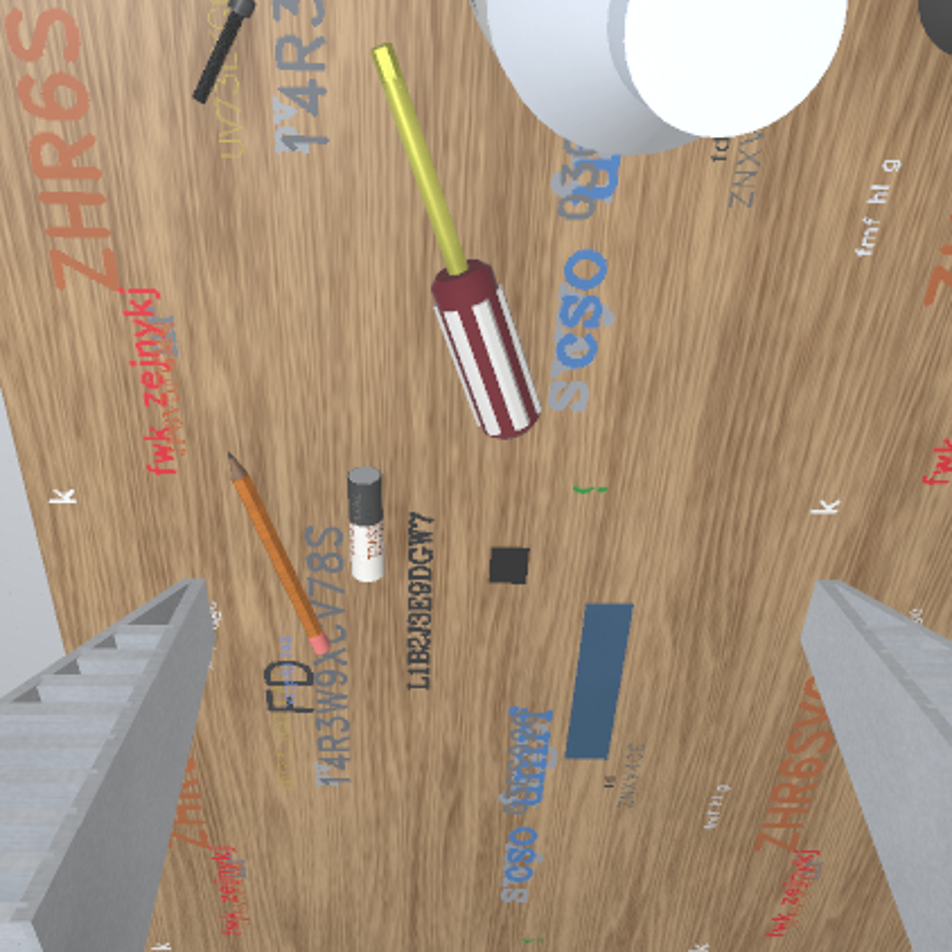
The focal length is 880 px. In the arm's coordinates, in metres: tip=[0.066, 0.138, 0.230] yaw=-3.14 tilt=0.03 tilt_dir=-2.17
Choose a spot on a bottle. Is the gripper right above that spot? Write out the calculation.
Bottle: pixel (680, 3)
Spot straight below the gripper: (460, 213)
Error right in the picture ≈ 0.022 m
Error up in the picture ≈ 0.080 m
Picture right, in the arm's axes = (cos(yaw), sin(yaw)) = (cos(-3.14), sin(-3.14)) = (-1.000, -0.002)
Picture up, in the arm's axes = (-sin(yaw), cos(yaw)) = (0.002, -1.000)
Move = error right × picture right + error up × picture up = 0.022 × (-1.000, -0.002) + 0.080 × (0.002, -1.000) = (-0.022, -0.080) m
Target = tip + move = (0.066, 0.138) + (-0.022, -0.080) = (0.044, 0.058) m
Distance to move = √((-0.022)² + (-0.080)²) = 0.083 m
Lined up (within 0.02 m)? 0.083 ≥ 0.02, so no
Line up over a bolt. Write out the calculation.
Bolt: pixel (224, 43)
Spot straight below the gripper: (460, 213)
Error right in the picture ≈ -0.077 m
Error up in the picture ≈ 0.057 m
Picture right, in the arm's axes = (cos(yaw), sin(yaw)) = (cos(-3.14), sin(-3.14)) = (-1.000, -0.002)
Picture up, in the arm's axes = (-sin(yaw), cos(yaw)) = (0.002, -1.000)
Move = error right × picture right + error up × picture up = -0.077 × (-1.000, -0.002) + 0.057 × (0.002, -1.000) = (0.077, -0.057) m
Target = tip + move = (0.066, 0.138) + (0.077, -0.057) = (0.143, 0.081) m
Distance to move = √(0.077² + (-0.057)²) = 0.096 m
Already lined up (within 0.02 m)? 0.096 ≥ 0.02, so no
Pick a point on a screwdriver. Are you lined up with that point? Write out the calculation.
Screwdriver: pixel (465, 289)
Spot straight below the gripper: (460, 213)
Error right in the picture ≈ 0.001 m
Error up in the picture ≈ -0.020 m
Picture right, in the arm's axes = (cos(yaw), sin(yaw)) = (cos(-3.14), sin(-3.14)) = (-1.000, -0.002)
Picture up, in the arm's axes = (-sin(yaw), cos(yaw)) = (0.002, -1.000)
Move = error right × picture right + error up × picture up = 0.001 × (-1.000, -0.002) + (-0.020) × (0.002, -1.000) = (-0.001, 0.020) m
Target = tip + move = (0.066, 0.138) + (-0.001, 0.020) = (0.065, 0.158) m
Distance to move = √((-0.001)² + 0.020²) = 0.02002 m
Lined up (within 0.02 m)? 0.02002 ≥ 0.02, so no
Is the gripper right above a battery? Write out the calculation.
Battery: pixel (366, 524)
Spot straight below the gripper: (460, 213)
Error right in the picture ≈ -0.038 m
Error up in the picture ≈ -0.125 m
Picture right, in the arm's axes = (cos(yaw), sin(yaw)) = (cos(-3.14), sin(-3.14)) = (-1.000, -0.002)
Picture up, in the arm's axes = (-sin(yaw), cos(yaw)) = (0.002, -1.000)
Move = error right × picture right + error up × picture up = -0.038 × (-1.000, -0.002) + (-0.125) × (0.002, -1.000) = (0.038, 0.125) m
Target = tip + move = (0.066, 0.138) + (0.038, 0.125) = (0.104, 0.263) m
Distance to move = √(0.038² + 0.125²) = 0.131 m
Lined up (within 0.02 m)? 0.131 ≥ 0.02, so no
